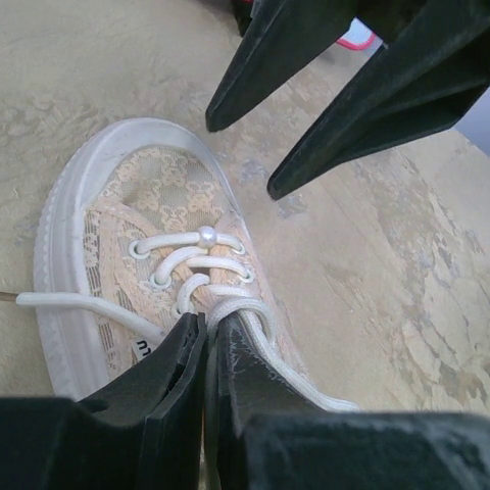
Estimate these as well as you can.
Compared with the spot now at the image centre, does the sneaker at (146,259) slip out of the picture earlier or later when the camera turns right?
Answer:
earlier
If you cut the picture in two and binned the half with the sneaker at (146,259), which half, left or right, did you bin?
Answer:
left
